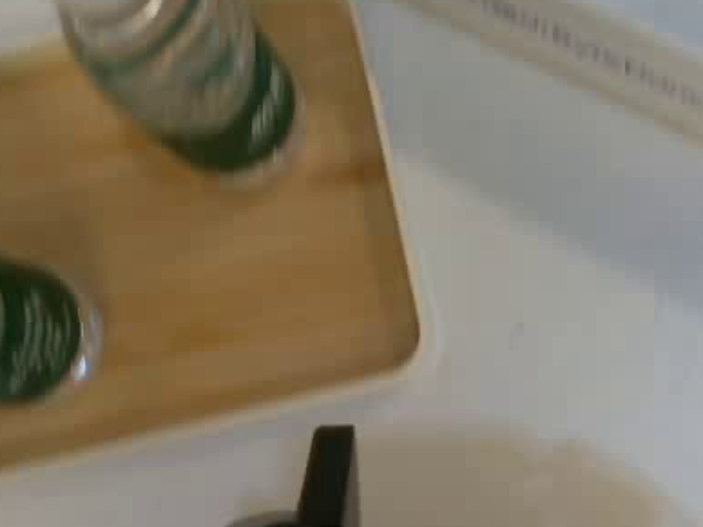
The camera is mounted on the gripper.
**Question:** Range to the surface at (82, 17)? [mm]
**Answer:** 326 millimetres

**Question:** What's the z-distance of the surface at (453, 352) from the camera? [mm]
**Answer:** 463 millimetres

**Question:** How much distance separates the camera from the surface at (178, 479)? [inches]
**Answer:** 18.9 inches

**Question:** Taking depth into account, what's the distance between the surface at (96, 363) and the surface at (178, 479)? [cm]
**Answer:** 6.3 centimetres

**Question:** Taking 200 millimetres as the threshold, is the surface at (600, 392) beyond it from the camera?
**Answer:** yes

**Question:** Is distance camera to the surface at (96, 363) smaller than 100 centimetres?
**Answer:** yes

